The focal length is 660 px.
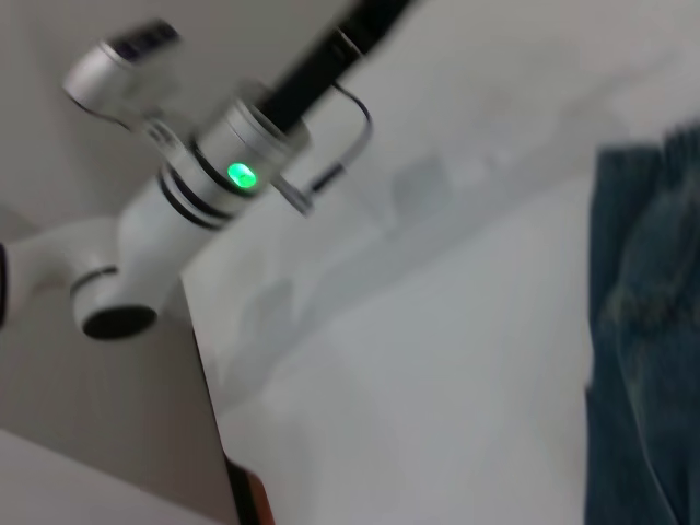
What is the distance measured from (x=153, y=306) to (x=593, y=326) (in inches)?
11.74

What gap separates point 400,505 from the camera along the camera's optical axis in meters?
0.370

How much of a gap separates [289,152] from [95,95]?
0.124 m

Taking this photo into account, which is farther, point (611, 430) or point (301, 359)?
point (301, 359)

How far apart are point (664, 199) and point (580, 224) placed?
0.057 meters

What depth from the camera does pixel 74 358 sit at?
4.711ft

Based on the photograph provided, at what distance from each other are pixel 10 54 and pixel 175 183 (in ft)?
2.809

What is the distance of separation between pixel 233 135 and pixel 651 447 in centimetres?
29.2

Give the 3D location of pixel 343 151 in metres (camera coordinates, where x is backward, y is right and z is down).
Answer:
(-0.640, -0.013, -0.109)

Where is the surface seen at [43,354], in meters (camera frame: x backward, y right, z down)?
(-1.366, -0.642, 0.186)

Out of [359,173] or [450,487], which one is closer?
[450,487]

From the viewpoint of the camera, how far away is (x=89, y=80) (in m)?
0.413

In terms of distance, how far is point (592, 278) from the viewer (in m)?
0.370

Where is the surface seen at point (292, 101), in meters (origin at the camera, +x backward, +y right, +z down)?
(-0.414, -0.040, -0.102)

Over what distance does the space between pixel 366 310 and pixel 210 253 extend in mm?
265

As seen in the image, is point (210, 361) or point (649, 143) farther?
point (210, 361)

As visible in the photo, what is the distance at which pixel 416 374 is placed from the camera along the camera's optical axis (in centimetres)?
41.8

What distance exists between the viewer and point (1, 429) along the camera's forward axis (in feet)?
3.942

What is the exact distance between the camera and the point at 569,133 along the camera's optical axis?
46.0cm

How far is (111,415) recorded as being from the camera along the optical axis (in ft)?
4.654

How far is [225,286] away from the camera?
24.86 inches
